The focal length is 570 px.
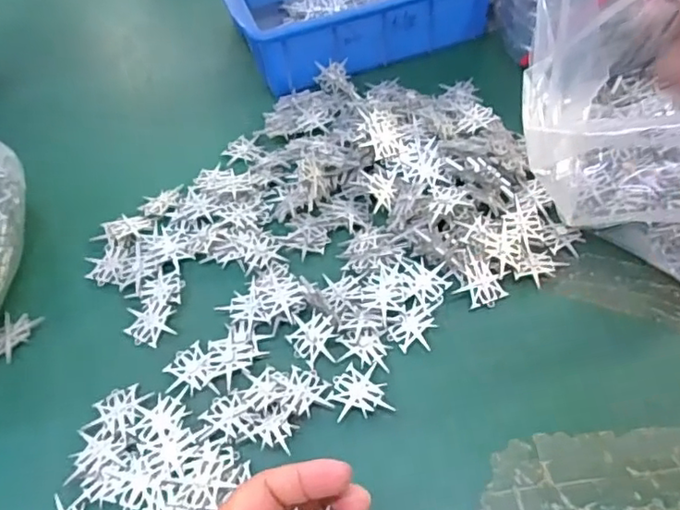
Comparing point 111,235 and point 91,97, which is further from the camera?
point 91,97

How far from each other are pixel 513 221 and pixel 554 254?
3.7 centimetres

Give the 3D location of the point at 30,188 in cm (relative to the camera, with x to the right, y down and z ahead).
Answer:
(-25.2, -5.5, 47.6)

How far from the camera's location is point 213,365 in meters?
0.370

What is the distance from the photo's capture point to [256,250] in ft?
1.361

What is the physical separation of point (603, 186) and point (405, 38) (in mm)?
234

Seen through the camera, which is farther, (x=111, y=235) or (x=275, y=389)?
(x=111, y=235)

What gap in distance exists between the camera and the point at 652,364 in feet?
1.135

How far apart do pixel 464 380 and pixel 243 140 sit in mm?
275

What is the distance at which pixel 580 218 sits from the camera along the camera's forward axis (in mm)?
396

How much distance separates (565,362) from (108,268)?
1.050ft

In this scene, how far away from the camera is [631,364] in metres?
0.348

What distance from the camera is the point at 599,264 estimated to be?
392 millimetres

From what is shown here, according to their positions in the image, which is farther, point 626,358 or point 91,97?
point 91,97

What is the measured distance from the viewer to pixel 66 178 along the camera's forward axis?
19.11 inches

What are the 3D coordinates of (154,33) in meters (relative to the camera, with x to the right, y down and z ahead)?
(-0.208, -0.249, 0.640)

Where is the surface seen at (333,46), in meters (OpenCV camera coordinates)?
(-0.006, -0.187, 0.506)

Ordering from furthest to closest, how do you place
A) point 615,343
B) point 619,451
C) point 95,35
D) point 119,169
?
point 95,35 → point 119,169 → point 615,343 → point 619,451

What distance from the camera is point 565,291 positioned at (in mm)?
383

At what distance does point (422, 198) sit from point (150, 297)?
0.203 metres

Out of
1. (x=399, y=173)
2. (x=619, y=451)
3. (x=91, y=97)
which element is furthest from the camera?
(x=91, y=97)

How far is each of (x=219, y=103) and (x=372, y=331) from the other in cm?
28.7

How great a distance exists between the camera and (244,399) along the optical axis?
0.353 metres
